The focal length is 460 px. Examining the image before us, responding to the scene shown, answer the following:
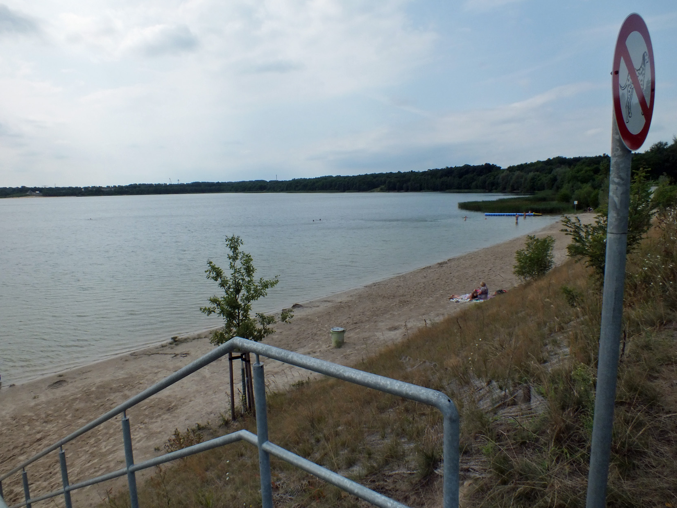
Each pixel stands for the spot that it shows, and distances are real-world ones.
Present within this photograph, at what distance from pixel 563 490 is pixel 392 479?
4.47 feet

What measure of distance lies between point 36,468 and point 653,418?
10911 mm

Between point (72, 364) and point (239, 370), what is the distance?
6.38 meters

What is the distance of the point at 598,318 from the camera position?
16.8ft

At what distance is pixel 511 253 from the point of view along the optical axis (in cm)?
3436

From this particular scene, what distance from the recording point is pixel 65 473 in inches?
189

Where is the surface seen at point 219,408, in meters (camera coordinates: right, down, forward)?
(-2.81, 3.63, 10.89)

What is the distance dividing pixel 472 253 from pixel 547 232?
50.3 feet

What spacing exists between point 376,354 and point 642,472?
8005 mm

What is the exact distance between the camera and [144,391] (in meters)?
2.95

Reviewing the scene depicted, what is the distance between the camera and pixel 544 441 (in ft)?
11.2

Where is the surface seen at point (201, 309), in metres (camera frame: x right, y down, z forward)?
(-2.98, 1.22, 10.08)

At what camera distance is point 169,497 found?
4.79 metres

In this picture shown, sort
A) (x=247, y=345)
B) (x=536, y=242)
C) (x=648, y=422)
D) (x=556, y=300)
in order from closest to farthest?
(x=247, y=345)
(x=648, y=422)
(x=556, y=300)
(x=536, y=242)

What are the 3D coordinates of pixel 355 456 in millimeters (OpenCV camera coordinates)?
(162, 1923, 4405)

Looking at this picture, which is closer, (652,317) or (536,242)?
(652,317)

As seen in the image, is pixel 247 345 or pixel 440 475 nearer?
pixel 247 345

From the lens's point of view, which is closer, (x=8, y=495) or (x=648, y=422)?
(x=648, y=422)

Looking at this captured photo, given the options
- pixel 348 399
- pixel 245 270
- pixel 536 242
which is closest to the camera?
pixel 348 399

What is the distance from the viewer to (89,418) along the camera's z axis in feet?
37.8

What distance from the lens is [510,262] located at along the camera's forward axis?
30.2 metres

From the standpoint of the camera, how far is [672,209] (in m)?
6.84

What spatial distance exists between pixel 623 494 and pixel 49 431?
1222cm
